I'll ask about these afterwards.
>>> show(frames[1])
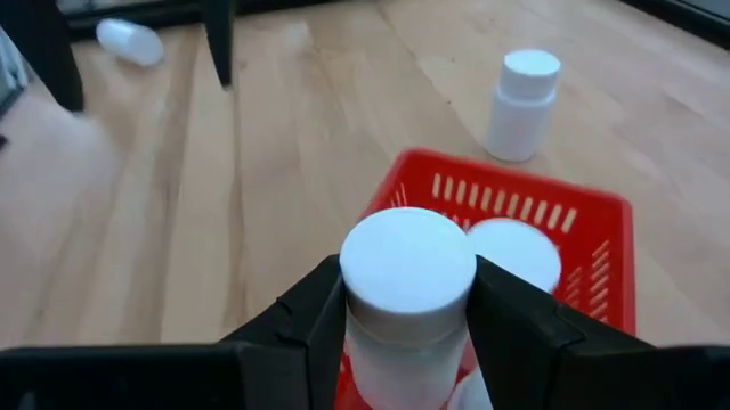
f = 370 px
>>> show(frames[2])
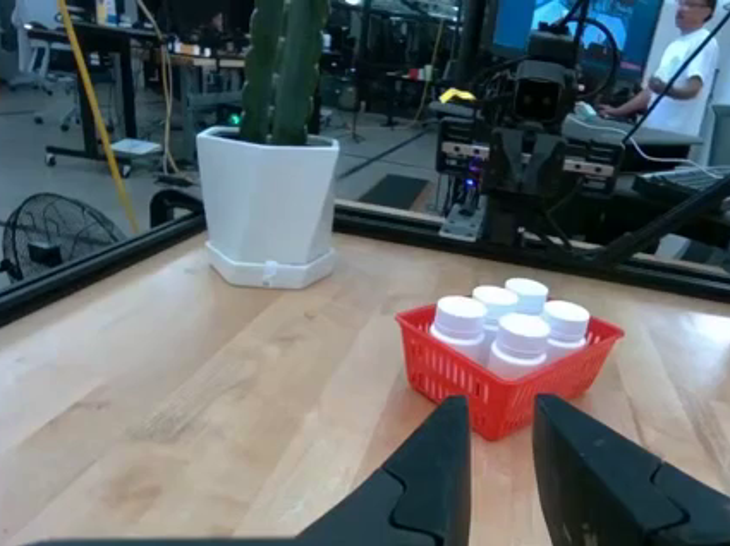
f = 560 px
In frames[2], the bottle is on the right.
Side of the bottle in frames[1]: right.
